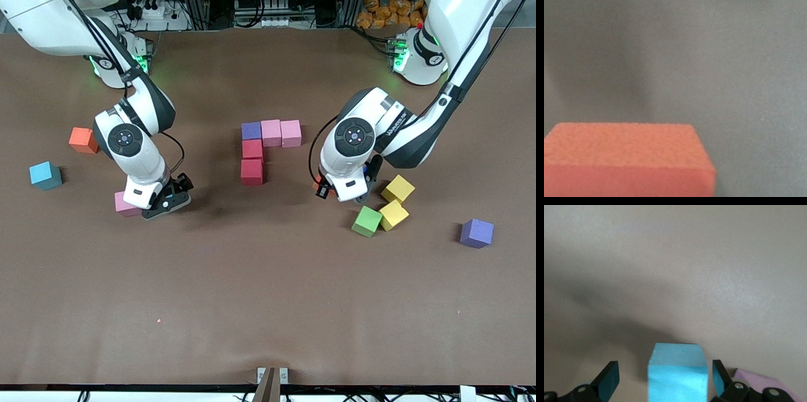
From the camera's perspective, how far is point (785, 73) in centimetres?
26.5

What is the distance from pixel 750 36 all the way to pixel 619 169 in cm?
16.9

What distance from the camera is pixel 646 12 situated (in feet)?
0.87

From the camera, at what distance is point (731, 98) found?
273 mm

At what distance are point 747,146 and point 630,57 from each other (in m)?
0.10

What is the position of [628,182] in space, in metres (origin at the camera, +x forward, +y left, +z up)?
(0.120, 0.014, -0.025)

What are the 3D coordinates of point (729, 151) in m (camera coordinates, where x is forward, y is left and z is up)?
(0.283, -0.037, -0.037)

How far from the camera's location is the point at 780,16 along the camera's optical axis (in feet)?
0.84

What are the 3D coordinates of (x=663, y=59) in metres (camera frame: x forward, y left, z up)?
(0.271, 0.009, 0.027)

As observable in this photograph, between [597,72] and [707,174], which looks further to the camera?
[597,72]

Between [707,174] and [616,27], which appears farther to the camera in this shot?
[616,27]

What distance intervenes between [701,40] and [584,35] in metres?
0.08

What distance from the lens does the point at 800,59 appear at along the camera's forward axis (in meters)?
0.26

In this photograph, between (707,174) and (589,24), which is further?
(589,24)

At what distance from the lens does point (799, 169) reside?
0.920 feet

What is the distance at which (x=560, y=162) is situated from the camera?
0.12m

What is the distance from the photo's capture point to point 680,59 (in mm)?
270

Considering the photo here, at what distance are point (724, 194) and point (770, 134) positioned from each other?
56 millimetres

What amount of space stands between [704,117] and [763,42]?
6.5cm

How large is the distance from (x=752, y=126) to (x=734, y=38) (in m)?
0.06

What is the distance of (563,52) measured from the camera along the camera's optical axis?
0.28 m
